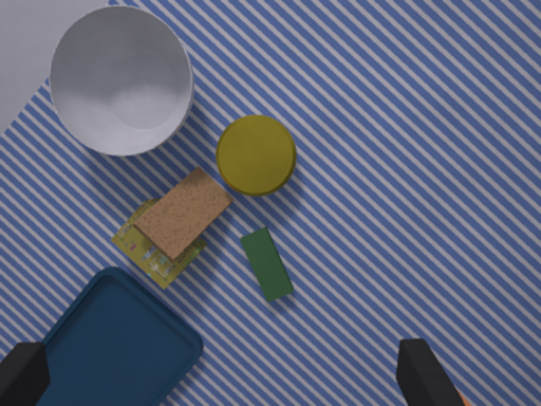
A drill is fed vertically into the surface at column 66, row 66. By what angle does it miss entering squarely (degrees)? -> 74
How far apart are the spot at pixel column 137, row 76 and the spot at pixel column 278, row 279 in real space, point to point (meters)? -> 0.272
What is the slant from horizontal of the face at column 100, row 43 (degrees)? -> 57
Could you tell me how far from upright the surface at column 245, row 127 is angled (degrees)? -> 90
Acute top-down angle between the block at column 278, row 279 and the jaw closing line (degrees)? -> 66
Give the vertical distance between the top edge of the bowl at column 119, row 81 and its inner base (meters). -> 0.059
